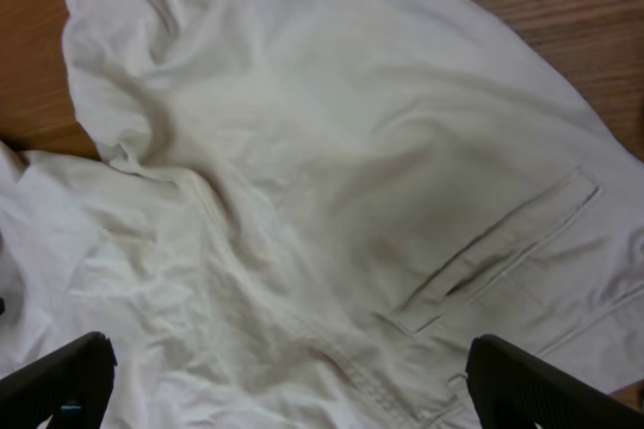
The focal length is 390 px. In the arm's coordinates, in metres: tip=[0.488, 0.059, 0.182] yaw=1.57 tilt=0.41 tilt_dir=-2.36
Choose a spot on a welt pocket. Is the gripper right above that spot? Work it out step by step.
Welt pocket: pixel (540, 218)
Where the gripper would land: (370, 227)
Offset right in the picture ≈ 0.104 m
Offset up in the picture ≈ 0.012 m
Picture right, in the arm's axes = (cos(yaw), sin(yaw)) = (cos(1.57), sin(1.57)) = (0.001, 1.000)
Picture up, in the arm's axes = (-sin(yaw), cos(yaw)) = (-1.000, 0.001)
Move = offset right · picture right + offset up · picture up = 0.104 · (0.001, 1.000) + 0.012 · (-1.000, 0.001) = (-0.012, 0.104) m
Target = tip + move = (0.488, 0.059) + (-0.012, 0.104) = (0.476, 0.163) m
Length of the move = √((-0.012)² + 0.104²) = 0.105 m
Lined up (within 0.02 m)? 0.105 ≥ 0.02, so no
